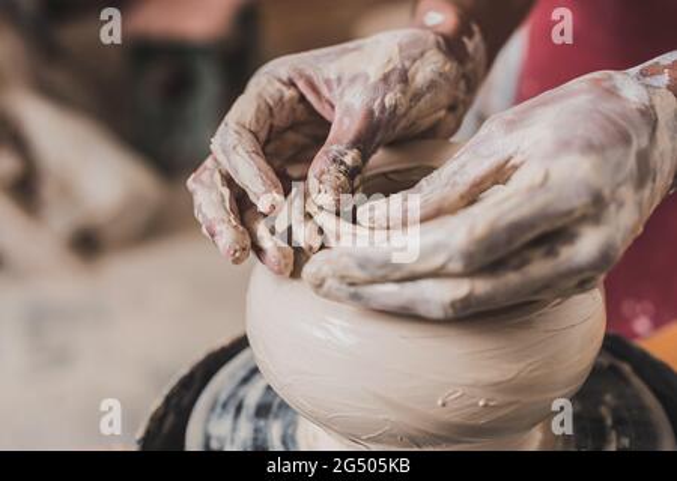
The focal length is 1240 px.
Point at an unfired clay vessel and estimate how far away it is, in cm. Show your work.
Position in the image: (418, 366)
Opposite edges: (256, 356), (587, 375)
Size in pixels = √((587 − 256)² + (375 − 356)²) = 332 px
Real size ≈ 17.0 cm
Depth = focal length × real size / size in pixels = 1240 × 17.0 / 332 = 63.5 cm
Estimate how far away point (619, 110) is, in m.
0.600
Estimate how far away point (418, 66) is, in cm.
73.0
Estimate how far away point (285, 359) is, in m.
0.657
